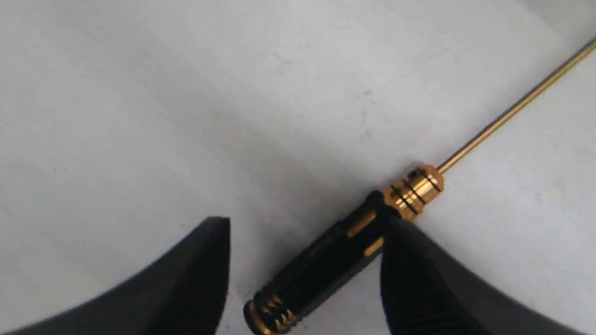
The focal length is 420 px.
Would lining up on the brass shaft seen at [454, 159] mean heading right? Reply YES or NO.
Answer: YES
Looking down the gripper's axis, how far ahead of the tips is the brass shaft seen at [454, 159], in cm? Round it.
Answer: 4 centimetres
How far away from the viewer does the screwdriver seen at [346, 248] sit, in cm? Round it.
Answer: 14 centimetres
